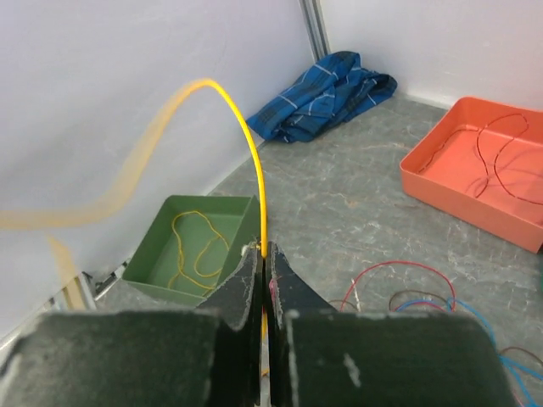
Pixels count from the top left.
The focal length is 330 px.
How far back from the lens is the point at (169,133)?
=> around 0.662 meters
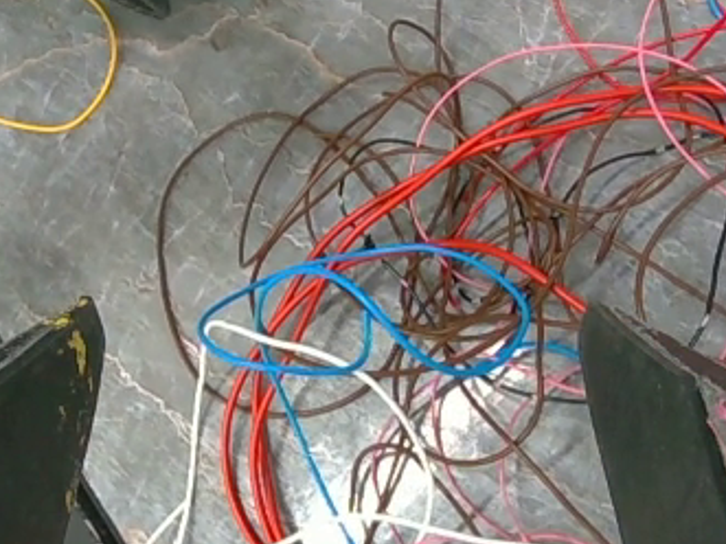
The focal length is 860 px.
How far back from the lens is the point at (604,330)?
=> around 0.139 meters
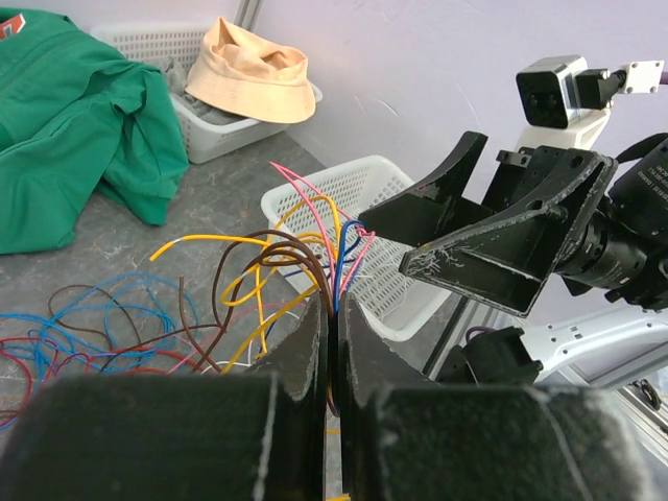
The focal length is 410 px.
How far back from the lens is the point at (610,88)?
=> around 0.247 meters
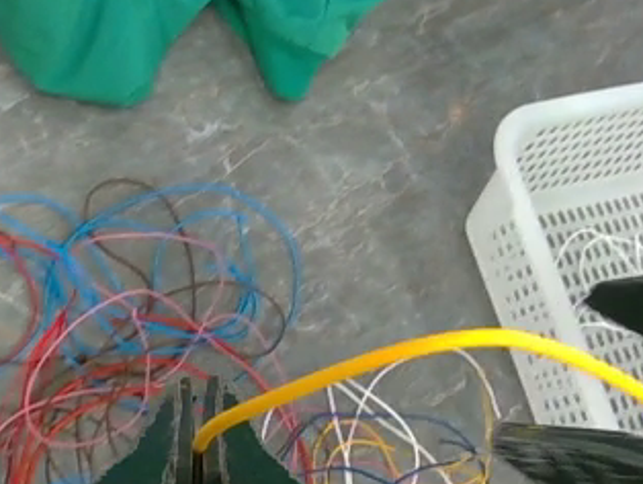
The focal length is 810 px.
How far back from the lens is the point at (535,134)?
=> around 0.534 meters
